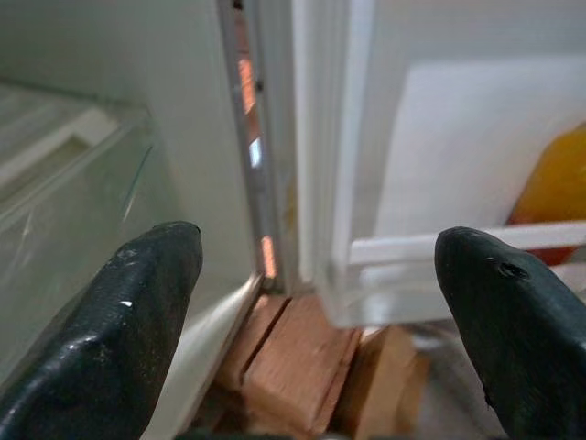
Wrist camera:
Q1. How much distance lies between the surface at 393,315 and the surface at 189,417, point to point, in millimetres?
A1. The surface at 393,315 and the surface at 189,417 sit about 237 mm from each other.

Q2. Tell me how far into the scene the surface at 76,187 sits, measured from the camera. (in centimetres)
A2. From the viewpoint of this photo, the surface at 76,187 is 29.1 cm away.

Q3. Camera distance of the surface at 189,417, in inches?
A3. The surface at 189,417 appears at a camera distance of 14.9 in.

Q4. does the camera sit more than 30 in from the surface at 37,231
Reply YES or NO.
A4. NO

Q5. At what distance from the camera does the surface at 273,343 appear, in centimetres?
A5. From the lens, the surface at 273,343 is about 48.3 cm away.

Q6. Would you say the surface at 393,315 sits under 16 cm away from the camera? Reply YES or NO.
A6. NO

